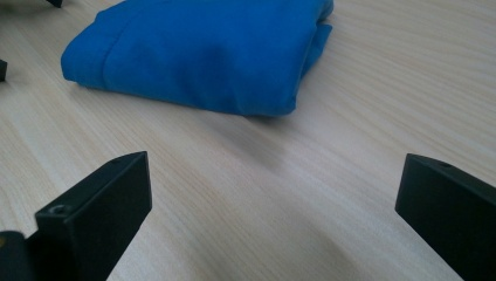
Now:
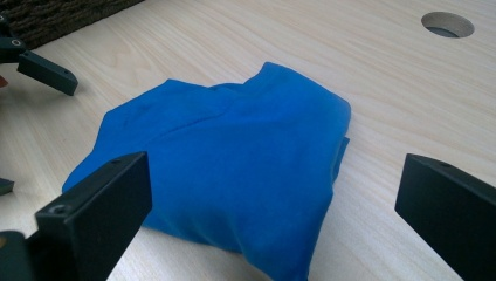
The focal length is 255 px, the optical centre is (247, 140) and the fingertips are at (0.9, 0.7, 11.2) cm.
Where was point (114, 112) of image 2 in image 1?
[105, 11]
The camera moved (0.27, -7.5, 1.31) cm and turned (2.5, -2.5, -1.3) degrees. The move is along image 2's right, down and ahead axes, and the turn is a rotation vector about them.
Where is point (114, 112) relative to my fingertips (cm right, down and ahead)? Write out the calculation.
In image 1: (105, 11)
Lens distortion: small
With the camera's turn undone = (105, 11) rotated by (-2.5, 2.5, 1.3) degrees = (125, 24)
Disparity in y = 24 - 112 = -88 px
Pixels from centre = 24 - 140 = -116 px
Depth = (focal length · move down - pixels from centre · move ahead) / disparity = (255 · (-7.5) - (-116) · 1.31) / (-88) = (-1912.5 - (-151.96)) / (-88) = -1760.54 / (-88) = 20.0 cm
Right of the camera = (x - centre x) · depth / focal length = (114 - 247) · 20.0 / 255 = -10.4 cm
Down from the camera = (y - centre y) · depth / focal length = (112 - 140) · 20.0 / 255 = -2.2 cm
From the fingertips = (right, down, depth) - fingertips = (-10.4, -2.2, 20.0) - (0.9, 0.7, 11.2) = (-11.3, -2.9, 8.8) cm
Between the fingers? no
